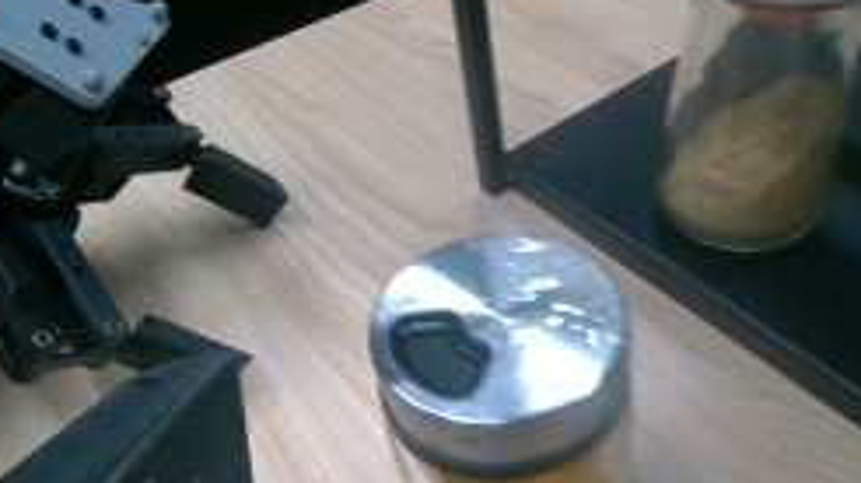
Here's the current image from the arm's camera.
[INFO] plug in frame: N
